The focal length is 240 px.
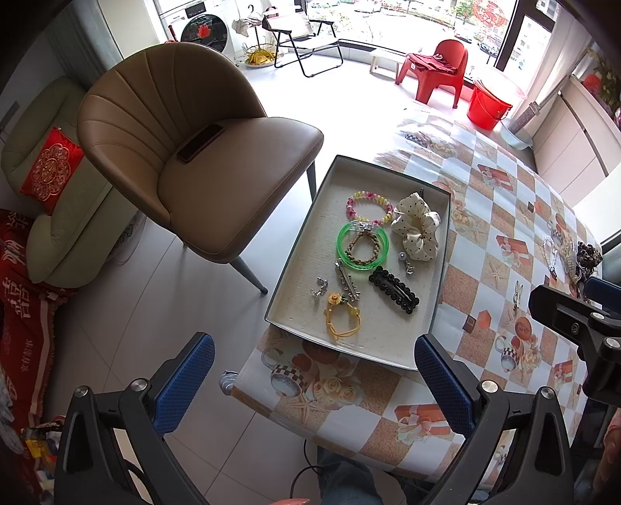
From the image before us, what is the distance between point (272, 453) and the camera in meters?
0.712

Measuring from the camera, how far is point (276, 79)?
1.471 m

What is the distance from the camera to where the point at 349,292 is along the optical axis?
32.9 cm

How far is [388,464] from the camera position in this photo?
0.790ft

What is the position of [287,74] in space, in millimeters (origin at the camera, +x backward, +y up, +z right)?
(-1501, 1578, -216)

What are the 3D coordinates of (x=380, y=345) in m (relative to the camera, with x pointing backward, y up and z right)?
(-0.305, -0.109, 0.092)

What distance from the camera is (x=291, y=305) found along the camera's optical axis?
329mm

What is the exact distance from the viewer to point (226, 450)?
71.4 cm

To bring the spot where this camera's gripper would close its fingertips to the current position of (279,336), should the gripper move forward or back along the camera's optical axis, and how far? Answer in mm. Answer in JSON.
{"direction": "forward", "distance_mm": 185}

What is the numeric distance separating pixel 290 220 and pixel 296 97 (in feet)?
3.349

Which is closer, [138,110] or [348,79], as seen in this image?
[138,110]

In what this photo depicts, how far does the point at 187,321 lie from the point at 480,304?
1005 millimetres

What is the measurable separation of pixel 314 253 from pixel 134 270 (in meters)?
1.114

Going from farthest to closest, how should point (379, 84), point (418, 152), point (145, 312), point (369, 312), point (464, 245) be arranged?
point (379, 84), point (145, 312), point (418, 152), point (464, 245), point (369, 312)

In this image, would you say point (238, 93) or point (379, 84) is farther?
point (379, 84)

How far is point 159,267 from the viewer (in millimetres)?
978

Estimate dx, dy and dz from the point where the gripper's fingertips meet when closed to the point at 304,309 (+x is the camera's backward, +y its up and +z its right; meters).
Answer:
(-0.196, -0.026, -0.012)

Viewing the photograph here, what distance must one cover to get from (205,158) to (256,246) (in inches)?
18.12

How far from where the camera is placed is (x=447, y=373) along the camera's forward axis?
3.00 inches

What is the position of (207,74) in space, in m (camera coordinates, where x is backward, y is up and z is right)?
(-0.499, 0.578, -0.322)

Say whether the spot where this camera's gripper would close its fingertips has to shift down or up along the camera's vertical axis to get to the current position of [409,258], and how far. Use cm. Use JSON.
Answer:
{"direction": "up", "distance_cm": 4.5}

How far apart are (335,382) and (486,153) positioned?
0.587 m

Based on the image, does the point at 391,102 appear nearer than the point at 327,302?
No

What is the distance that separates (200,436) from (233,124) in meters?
1.193

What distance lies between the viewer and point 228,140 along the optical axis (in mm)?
613

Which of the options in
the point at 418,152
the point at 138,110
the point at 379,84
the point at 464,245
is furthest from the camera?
the point at 379,84

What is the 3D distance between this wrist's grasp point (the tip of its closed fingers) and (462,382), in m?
0.084
